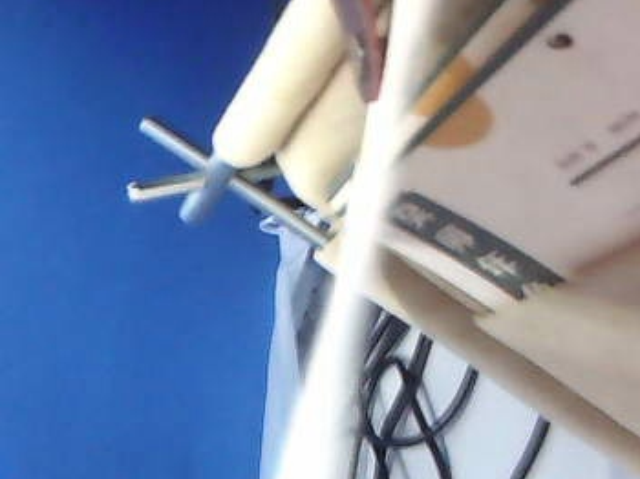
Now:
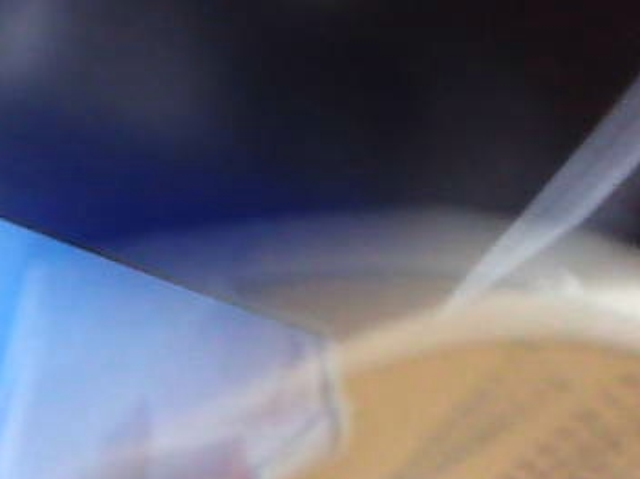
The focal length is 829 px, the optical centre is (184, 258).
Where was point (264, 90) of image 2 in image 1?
out of view
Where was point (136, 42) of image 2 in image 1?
out of view
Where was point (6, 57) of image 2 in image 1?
out of view
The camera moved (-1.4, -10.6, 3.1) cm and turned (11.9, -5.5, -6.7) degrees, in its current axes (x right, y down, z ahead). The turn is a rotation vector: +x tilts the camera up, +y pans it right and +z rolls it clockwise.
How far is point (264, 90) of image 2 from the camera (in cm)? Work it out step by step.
In image 1: out of view, so can't triangulate
Depth ≈ 20.6 cm
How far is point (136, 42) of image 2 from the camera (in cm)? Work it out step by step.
In image 1: out of view, so can't triangulate
Depth ≈ 20.2 cm
